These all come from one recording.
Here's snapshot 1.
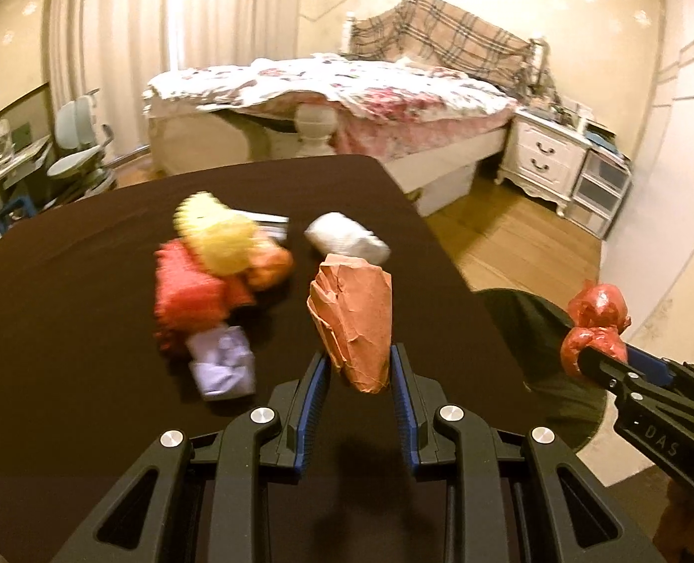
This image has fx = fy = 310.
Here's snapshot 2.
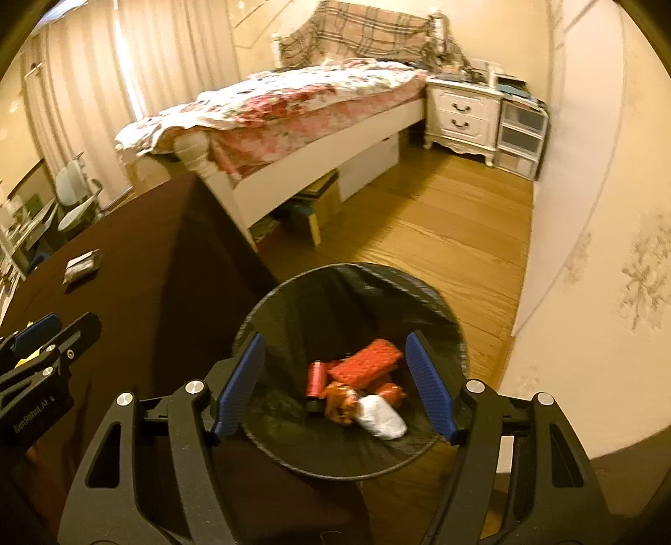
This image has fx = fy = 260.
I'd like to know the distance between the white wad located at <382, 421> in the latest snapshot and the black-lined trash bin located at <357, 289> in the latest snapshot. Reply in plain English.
Best guess: 17.1 centimeters.

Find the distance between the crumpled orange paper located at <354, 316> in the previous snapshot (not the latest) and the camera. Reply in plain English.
Estimated at 10.9 centimeters.

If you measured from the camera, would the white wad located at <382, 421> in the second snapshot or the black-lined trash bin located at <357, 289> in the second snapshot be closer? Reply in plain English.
The white wad is nearer the lens.

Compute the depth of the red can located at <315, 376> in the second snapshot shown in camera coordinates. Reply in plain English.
Roughly 30.8 centimeters.

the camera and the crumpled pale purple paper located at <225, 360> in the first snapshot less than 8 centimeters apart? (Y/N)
N.

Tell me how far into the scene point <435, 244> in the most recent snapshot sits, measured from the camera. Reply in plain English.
About 100.0 centimeters from the camera.

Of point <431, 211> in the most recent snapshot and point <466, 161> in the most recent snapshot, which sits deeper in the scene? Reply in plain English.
It would be point <466, 161> in the most recent snapshot.

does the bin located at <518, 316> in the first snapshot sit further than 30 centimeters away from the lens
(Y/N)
Y.

